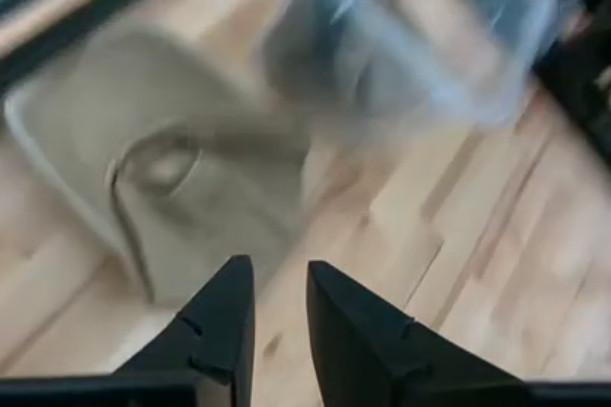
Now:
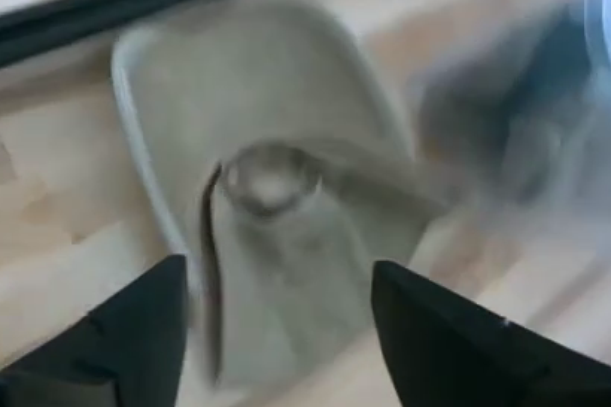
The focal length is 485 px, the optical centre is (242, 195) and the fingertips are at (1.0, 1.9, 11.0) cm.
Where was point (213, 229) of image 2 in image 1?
[124, 212]
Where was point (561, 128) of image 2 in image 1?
[350, 49]
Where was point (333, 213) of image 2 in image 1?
[219, 171]
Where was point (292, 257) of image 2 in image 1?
[200, 214]
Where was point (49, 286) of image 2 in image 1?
[19, 296]
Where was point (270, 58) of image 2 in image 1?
[130, 76]
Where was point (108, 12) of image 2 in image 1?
out of view
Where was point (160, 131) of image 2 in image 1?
[62, 156]
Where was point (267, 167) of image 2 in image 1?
[157, 155]
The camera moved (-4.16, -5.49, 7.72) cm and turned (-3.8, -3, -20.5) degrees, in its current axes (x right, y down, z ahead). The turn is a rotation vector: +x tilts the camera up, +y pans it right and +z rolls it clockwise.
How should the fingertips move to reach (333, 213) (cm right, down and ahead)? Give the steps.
In image 1: (219, 171)
Lens distortion: small
Corrected for the turn = (219, 171) rotated by (3.8, 3, 20.5) degrees = (259, 137)
Shift in y = 137 - 213 = -76 px
Pixels from centre = 137 - 195 = -58 px
Depth = (focal length × move down - pixels from centre × move ahead) / shift = (485 × (-5.49) - (-58) × 7.72) / (-76) = (-2662.65 - (-447.76)) / (-76) = -2214.89 / (-76) = 29.1 cm
Right of the camera = (x - centre x) × depth / focal length = (333 - 242) × 29.1 / 485 = 5.5 cm
Down from the camera = (y - centre y) × depth / focal length = (213 - 195) × 29.1 / 485 = 1.1 cm
Offset = (right, down, depth) - fingertips = (5.5, 1.1, 29.1) - (1.0, 1.9, 11.0) = (4.5, -0.8, 18.1) cm
Between the fingers? no
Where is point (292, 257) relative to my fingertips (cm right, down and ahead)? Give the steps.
In image 1: (200, 214)
Lens distortion: small
Corrected for the turn = (200, 214) rotated by (3.8, 3, 20.5) degrees = (227, 171)
Shift in y = 171 - 257 = -86 px
Pixels from centre = 171 - 195 = -24 px
Depth = (focal length × move down - pixels from centre × move ahead) / shift = (485 × (-5.49) - (-24) × 7.72) / (-86) = (-2662.65 - (-185.28)) / (-86) = -2477.37 / (-86) = 28.8 cm
Right of the camera = (x - centre x) × depth / focal length = (292 - 242) × 28.8 / 485 = 3.0 cm
Down from the camera = (y - centre y) × depth / focal length = (257 - 195) × 28.8 / 485 = 3.7 cm
Offset = (right, down, depth) - fingertips = (3.0, 3.7, 28.8) - (1.0, 1.9, 11.0) = (2.0, 1.8, 17.8) cm
Between the fingers? no
